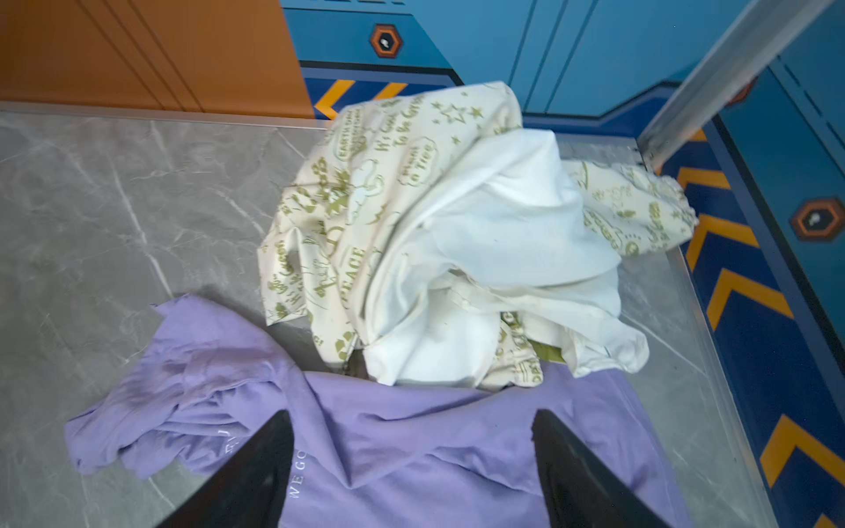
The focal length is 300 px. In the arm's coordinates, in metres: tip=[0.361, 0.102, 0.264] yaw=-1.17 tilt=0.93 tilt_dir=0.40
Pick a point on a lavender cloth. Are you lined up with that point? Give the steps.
Lavender cloth: pixel (406, 455)
Going straight down, the gripper lands at: (409, 419)
Error right in the picture ≈ -0.002 m
Error up in the picture ≈ -0.025 m
Picture right, in the arm's axes = (cos(yaw), sin(yaw)) = (cos(-1.17), sin(-1.17)) = (0.390, -0.921)
Picture up, in the arm's axes = (-sin(yaw), cos(yaw)) = (0.921, 0.390)
Move = error right × picture right + error up × picture up = -0.002 × (0.390, -0.921) + (-0.025) × (0.921, 0.390) = (-0.024, -0.008) m
Goal = tip + move = (0.361, 0.102) + (-0.024, -0.008) = (0.337, 0.094) m
Length of the move = √((-0.024)² + (-0.008)²) = 0.025 m
Lined up (within 0.02 m)? 0.025 ≥ 0.02, so no
